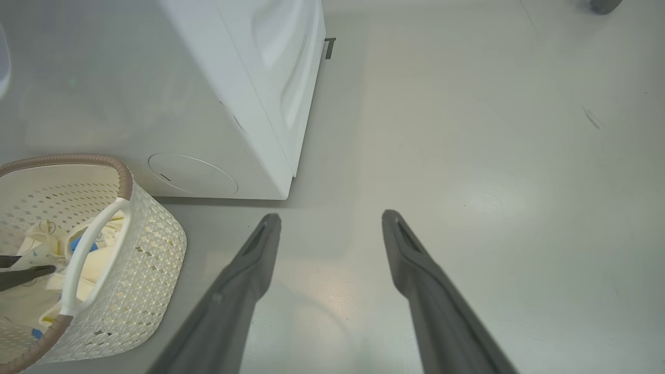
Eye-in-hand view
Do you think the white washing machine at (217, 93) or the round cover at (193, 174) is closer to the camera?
The white washing machine is nearer the lens.
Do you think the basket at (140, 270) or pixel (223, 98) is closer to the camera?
Pixel (223, 98) is nearer the lens.
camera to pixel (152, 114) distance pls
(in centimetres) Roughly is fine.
Its depth is about 23 centimetres.
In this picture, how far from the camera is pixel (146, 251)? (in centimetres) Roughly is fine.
Pixel (146, 251) sits about 28 centimetres away.
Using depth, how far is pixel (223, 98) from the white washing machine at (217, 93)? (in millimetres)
About 6 millimetres.
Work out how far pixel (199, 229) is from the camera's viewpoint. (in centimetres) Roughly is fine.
Estimated at 38 centimetres.
